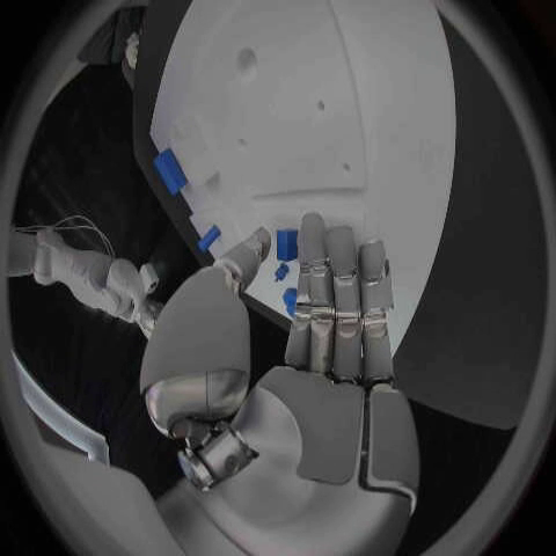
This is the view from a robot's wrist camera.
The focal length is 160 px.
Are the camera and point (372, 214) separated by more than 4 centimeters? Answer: Yes.
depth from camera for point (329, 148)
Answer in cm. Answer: 7.7
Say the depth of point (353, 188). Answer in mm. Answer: 90
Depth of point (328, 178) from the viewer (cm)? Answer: 9.0
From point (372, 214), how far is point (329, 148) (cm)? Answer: 4.6
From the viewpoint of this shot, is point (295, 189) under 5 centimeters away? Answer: No.
